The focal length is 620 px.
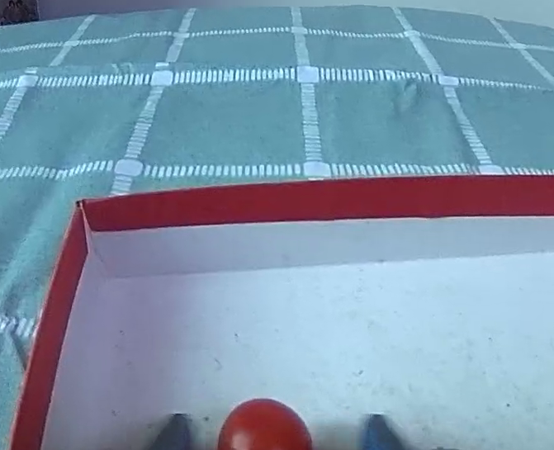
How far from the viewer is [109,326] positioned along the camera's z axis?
0.204m

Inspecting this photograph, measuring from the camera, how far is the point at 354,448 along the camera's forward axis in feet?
0.545

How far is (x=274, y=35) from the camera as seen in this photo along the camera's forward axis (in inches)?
17.54

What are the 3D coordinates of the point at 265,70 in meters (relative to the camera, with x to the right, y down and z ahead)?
(-0.008, -0.100, 0.389)

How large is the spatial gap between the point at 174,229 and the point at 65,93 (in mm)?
194

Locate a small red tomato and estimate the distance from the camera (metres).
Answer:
(263, 449), 0.136 metres

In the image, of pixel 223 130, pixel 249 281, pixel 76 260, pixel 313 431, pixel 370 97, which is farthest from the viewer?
pixel 370 97

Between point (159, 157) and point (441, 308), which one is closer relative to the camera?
point (441, 308)

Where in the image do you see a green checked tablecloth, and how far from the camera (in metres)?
[216, 111], 0.341 metres

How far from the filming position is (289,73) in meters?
0.385

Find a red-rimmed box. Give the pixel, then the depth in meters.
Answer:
(406, 193), 0.223 meters

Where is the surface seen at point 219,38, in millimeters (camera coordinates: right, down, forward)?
(-43, -140, 445)

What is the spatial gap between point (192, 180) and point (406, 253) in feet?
0.358

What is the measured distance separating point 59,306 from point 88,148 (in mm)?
149

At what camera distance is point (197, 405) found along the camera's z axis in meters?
0.178

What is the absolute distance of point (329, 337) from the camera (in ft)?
0.658

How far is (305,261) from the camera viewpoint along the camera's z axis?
8.99 inches

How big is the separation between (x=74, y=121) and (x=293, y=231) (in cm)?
17.3

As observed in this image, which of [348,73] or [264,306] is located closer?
[264,306]

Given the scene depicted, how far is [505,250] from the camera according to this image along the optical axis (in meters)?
0.233
